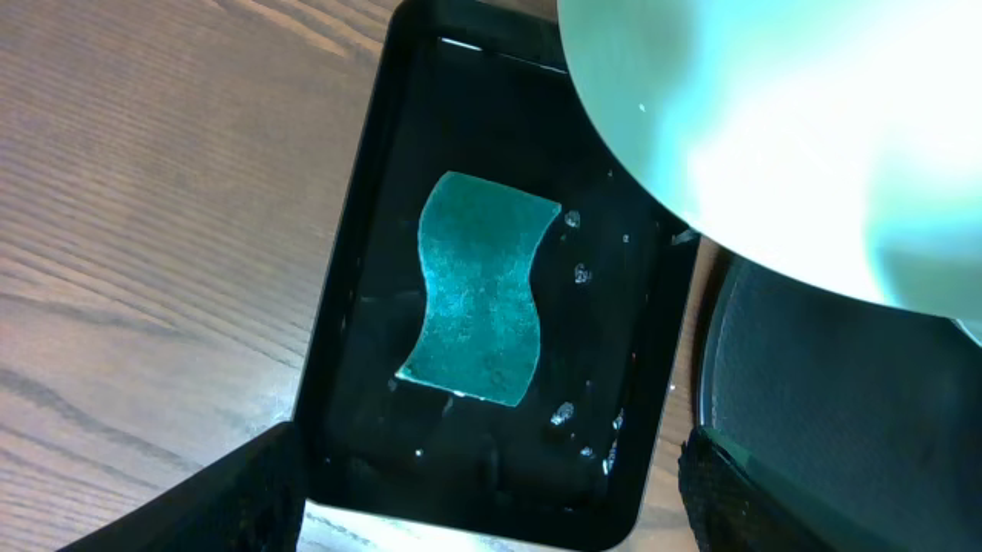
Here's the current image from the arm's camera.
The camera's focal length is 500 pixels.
Direction to move the gripper sideways, toward the small tray seen at (344, 276): left.
the location of the sponge seen at (482, 289) relative to the small tray seen at (344, 276), in camera left/right, up/down, forward/back: 3.0 inches to the right, 0.3 inches down and 0.6 inches forward
